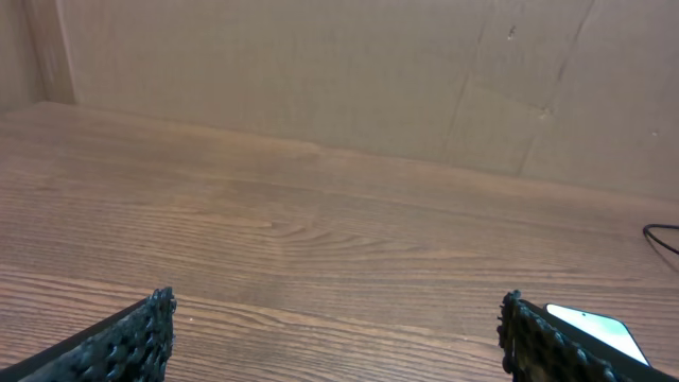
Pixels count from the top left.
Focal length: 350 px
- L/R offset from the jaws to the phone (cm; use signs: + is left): -24.6
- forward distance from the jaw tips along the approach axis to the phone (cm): 16.2
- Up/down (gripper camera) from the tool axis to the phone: down
